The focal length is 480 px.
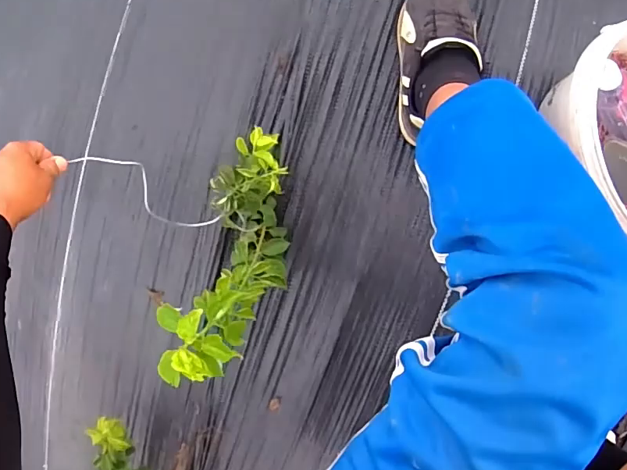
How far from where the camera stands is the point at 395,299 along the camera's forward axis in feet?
2.173

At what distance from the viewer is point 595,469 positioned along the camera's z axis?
0.485 meters

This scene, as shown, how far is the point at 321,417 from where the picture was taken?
68.5cm

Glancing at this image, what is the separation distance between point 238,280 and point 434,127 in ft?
0.824

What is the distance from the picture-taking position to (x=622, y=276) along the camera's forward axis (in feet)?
0.687

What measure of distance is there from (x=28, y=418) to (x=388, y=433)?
901 mm

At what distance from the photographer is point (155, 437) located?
0.737 m

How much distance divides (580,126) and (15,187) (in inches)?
19.89

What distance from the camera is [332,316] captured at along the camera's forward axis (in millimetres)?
672

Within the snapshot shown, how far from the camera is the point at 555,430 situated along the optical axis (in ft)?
0.700

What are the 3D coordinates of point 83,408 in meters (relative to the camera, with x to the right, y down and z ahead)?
(-0.426, 0.311, 0.771)

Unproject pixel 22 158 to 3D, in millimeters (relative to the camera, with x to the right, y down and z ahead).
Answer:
(-256, -81, 373)

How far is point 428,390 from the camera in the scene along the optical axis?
0.267m

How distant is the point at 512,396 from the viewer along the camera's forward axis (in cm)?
22.1

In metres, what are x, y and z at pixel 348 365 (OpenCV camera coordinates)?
(0.052, 0.186, 0.675)
